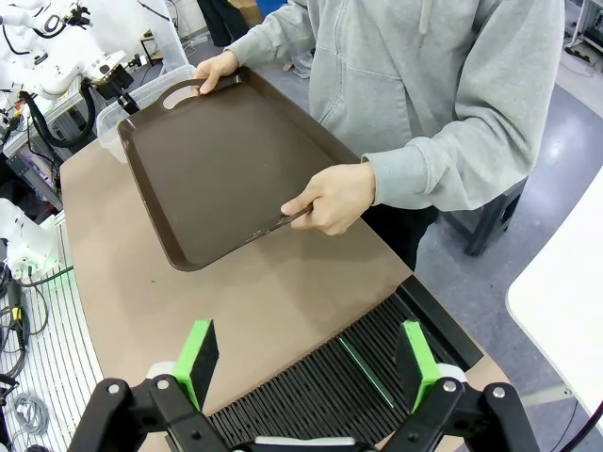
(1) Give a pixel on any tray, and its distance along the optical axis in inches. Return JSON.
Solution: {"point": [220, 169], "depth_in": 20.5}
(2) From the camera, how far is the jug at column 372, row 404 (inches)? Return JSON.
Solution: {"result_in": null}
